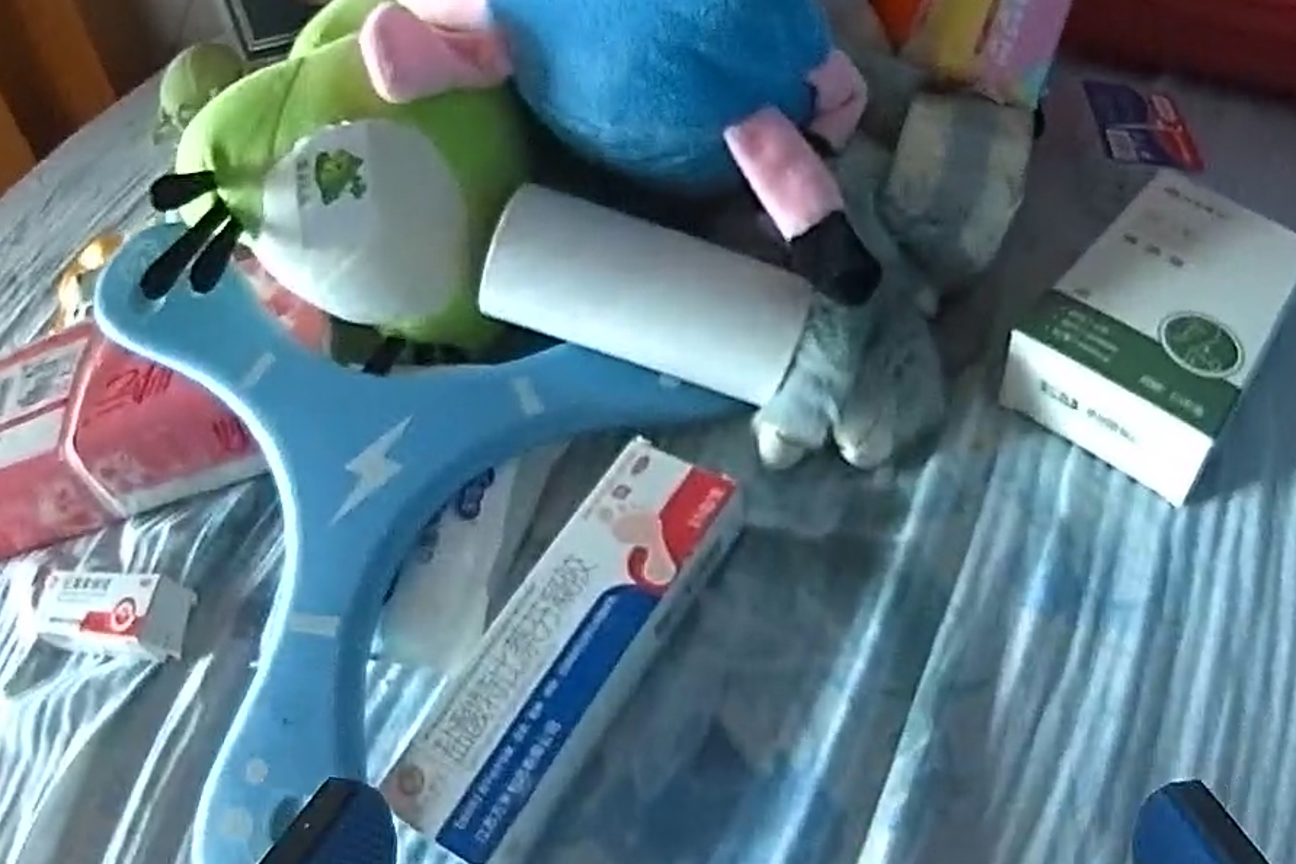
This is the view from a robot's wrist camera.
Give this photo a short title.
Plush toys and boxes on a striped cloth

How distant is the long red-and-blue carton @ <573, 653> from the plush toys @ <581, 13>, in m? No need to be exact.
0.19

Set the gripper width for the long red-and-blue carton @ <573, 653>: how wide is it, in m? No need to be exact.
0.04

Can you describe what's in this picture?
Several stuffed toys, a white cylinder, some small cartons and a blue curved object with a lightning bolt are spread over a shiny, creased cloth.

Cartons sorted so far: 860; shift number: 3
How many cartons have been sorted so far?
860 cartons have been sorted so far.

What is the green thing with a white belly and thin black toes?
It is a green stuffed toy.

